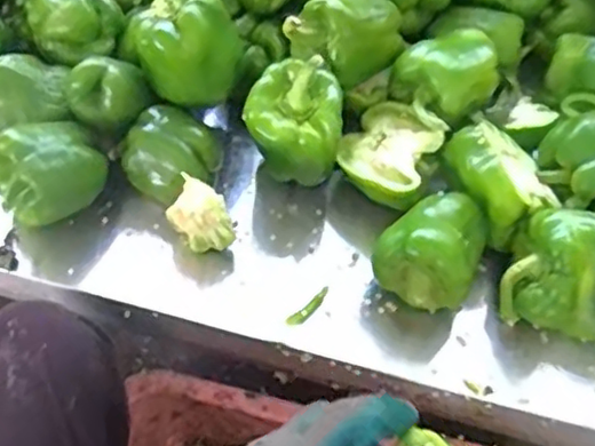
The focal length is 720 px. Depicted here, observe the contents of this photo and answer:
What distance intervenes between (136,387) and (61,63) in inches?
11.23

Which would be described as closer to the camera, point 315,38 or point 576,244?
point 576,244

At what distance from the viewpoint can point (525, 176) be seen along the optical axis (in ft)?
1.870

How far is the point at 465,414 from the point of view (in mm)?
530

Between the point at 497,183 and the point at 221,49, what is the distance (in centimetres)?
23.0

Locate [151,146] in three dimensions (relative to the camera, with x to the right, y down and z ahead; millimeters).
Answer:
(-116, -60, 565)

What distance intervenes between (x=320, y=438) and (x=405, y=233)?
19.7 centimetres

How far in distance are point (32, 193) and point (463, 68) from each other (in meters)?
0.343

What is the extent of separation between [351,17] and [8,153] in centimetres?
28.6

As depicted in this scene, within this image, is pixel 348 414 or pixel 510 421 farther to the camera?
pixel 510 421

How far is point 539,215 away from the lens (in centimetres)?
53.0

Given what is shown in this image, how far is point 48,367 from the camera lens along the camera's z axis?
43.2 centimetres

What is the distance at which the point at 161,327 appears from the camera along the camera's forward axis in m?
0.557

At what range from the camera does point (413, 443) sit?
394mm

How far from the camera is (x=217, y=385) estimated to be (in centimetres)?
56.4

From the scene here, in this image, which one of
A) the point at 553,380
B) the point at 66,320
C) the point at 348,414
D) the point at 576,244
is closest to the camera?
the point at 348,414

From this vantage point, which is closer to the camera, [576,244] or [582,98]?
[576,244]

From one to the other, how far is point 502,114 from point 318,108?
6.68 inches

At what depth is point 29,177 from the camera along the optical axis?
0.526 meters

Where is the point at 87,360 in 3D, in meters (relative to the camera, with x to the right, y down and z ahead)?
(-0.136, 0.089, 0.457)

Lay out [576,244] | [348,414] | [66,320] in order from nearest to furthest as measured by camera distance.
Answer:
[348,414]
[66,320]
[576,244]

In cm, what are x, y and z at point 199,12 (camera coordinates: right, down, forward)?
(-7.6, -16.3, 55.3)

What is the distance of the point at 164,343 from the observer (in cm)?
56.2
